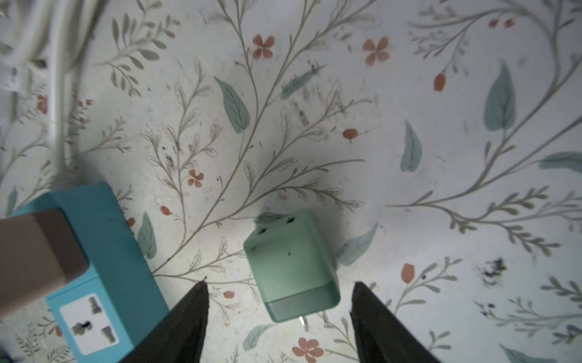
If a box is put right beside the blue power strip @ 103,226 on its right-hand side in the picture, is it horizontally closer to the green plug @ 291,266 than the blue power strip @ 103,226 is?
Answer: Yes
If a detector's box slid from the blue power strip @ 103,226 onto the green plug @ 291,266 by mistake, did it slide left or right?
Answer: Right
